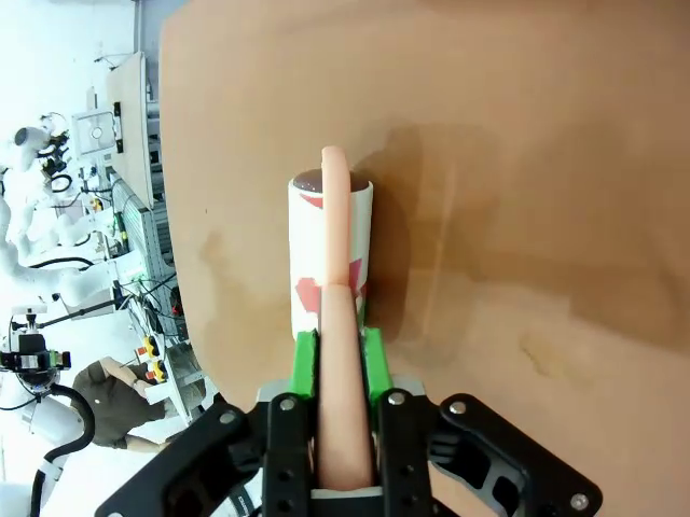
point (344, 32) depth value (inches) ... 8
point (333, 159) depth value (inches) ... 7
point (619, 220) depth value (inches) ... 5
